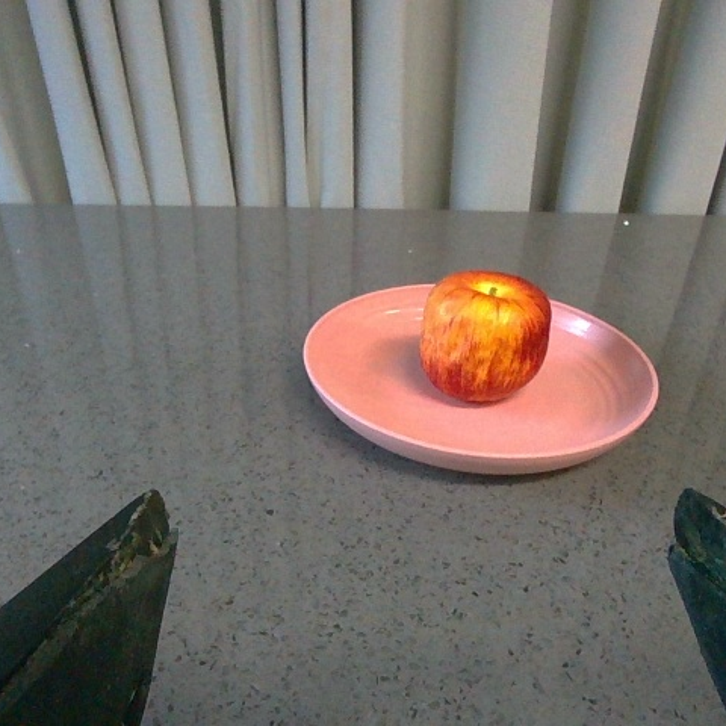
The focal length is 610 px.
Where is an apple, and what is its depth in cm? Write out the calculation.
Pixel: (486, 335)
Edge pixels: (476, 403), (492, 272)
Apparent span = √((492 - 476)² + (403 - 272)²) = 132 px
True span ≈ 7.0 cm
Distance = focal length × true span / apparent span = 610 × 7.0 / 132 = 32.3 cm
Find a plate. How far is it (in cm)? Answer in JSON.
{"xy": [584, 416], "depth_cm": 32.4}
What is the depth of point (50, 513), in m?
0.26
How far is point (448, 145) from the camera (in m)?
0.70
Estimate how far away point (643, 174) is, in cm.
71.5
